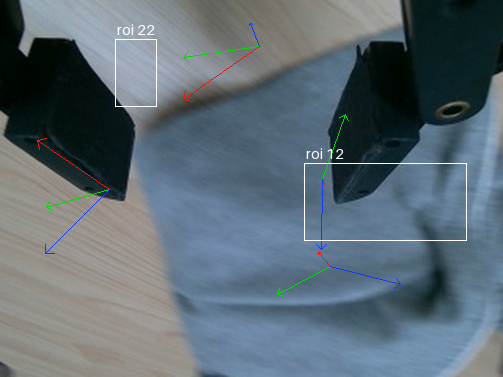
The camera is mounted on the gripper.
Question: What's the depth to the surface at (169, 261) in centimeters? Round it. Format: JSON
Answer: {"value_cm": 21}

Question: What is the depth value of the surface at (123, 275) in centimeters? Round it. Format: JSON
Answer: {"value_cm": 23}

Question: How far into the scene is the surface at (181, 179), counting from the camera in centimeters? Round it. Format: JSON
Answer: {"value_cm": 17}

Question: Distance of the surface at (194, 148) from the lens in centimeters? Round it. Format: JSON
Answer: {"value_cm": 17}

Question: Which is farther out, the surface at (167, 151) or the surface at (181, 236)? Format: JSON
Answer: {"value": "surface at (181, 236)"}

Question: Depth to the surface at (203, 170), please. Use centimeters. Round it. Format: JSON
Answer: {"value_cm": 17}

